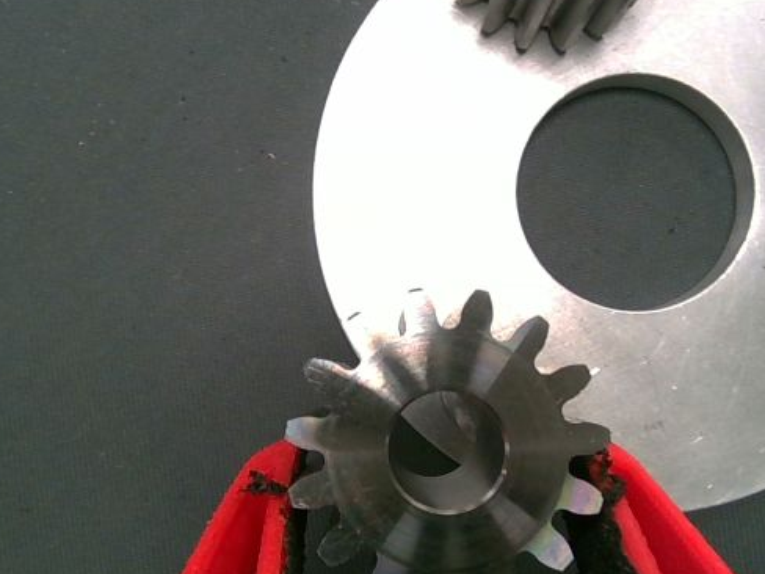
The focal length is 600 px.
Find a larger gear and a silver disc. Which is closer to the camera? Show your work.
Larger gear: pixel (455, 391), depth ≈ 7.7 cm
Silver disc: pixel (729, 386), depth ≈ 13.2 cm
Depths: 7.7 < 13.2
Closer: larger gear
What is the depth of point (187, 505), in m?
0.141
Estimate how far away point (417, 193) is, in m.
0.134
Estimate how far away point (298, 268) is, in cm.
14.0
